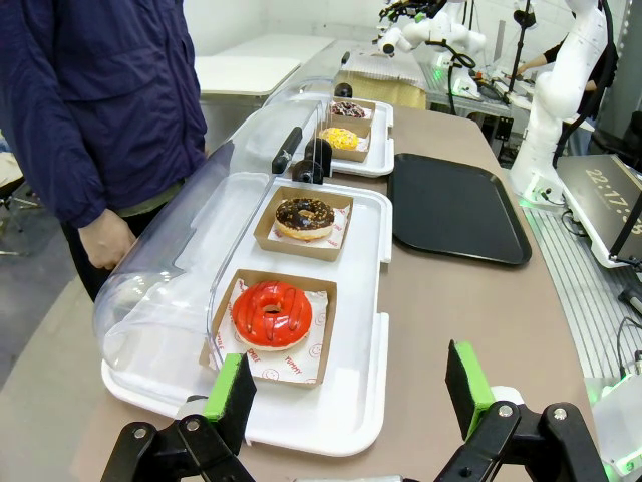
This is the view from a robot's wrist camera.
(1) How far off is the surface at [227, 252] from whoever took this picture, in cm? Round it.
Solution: 27 centimetres
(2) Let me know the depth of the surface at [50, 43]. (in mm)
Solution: 362 millimetres
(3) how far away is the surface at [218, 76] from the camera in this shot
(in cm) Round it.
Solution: 130 centimetres
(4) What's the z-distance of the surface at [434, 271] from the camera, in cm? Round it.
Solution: 53 centimetres
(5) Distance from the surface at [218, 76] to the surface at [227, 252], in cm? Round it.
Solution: 128 centimetres
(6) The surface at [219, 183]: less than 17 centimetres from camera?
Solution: Nope
